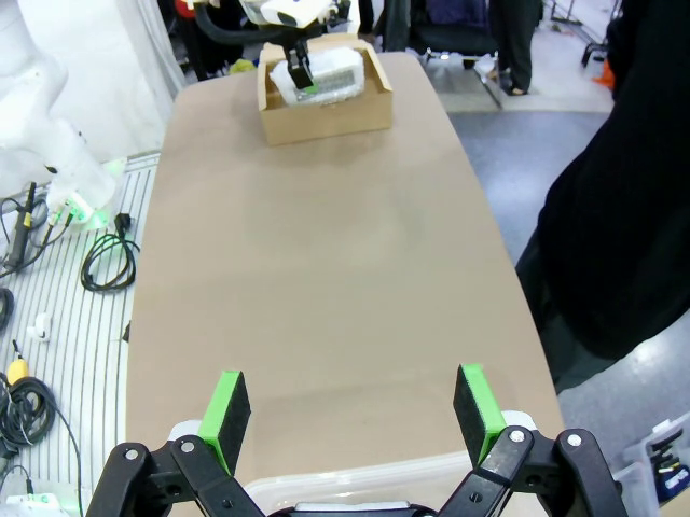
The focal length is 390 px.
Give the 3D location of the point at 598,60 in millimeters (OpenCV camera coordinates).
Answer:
(2128, -1729, 2481)

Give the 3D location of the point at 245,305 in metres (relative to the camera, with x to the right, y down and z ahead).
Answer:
(-0.145, 0.056, 0.557)

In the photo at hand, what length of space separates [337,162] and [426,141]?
175 millimetres

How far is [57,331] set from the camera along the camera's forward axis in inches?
27.30

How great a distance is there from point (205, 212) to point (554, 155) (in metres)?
1.986

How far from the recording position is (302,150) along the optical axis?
0.713 metres

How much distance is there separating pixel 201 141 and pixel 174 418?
1.787 ft

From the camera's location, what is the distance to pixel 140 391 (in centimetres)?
49.4

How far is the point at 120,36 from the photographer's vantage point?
53.01 inches

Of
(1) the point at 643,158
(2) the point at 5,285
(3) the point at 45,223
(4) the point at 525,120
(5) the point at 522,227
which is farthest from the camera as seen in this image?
(4) the point at 525,120

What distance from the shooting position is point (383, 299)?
55.0 centimetres

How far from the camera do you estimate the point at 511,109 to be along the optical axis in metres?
2.145

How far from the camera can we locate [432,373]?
1.610ft

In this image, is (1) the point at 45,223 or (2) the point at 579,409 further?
(2) the point at 579,409

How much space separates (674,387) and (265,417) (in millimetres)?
1793

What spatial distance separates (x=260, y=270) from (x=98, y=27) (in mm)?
1597

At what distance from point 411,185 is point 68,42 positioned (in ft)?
5.731

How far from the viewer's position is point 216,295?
0.568 meters

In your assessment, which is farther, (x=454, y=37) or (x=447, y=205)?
(x=454, y=37)

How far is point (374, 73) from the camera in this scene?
73.3 cm

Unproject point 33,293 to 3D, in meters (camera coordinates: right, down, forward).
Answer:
(-0.762, 0.066, 0.746)

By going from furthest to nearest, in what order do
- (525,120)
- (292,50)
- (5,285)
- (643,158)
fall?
1. (525,120)
2. (5,285)
3. (292,50)
4. (643,158)

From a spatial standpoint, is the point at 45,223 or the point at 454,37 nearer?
the point at 45,223
